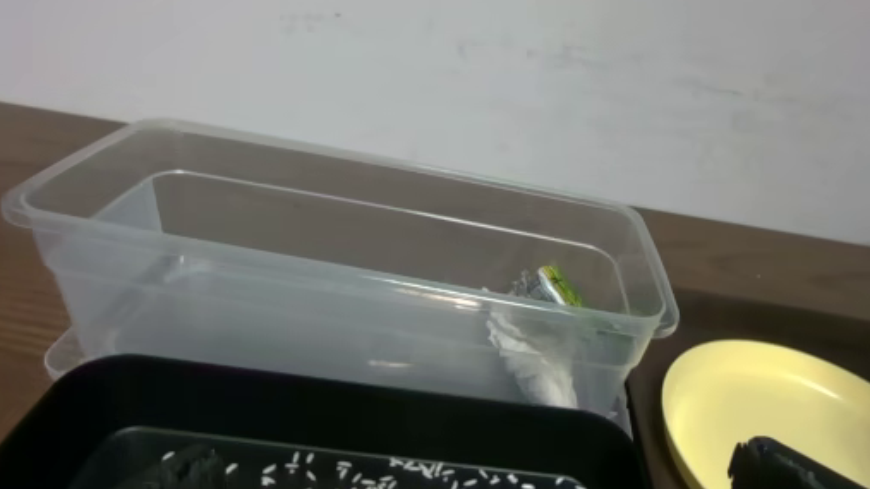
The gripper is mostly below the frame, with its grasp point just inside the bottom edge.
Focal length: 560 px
Taken left-right from the claw, the plate at (749, 390) is located 18.5 cm to the right.
The black tray at (134, 407) sits 24.2 cm from the gripper's fingertips.
Ignoring sideways offset, the plate at (749, 390) is ahead of the fingertips along the tool axis by 23.2 cm.
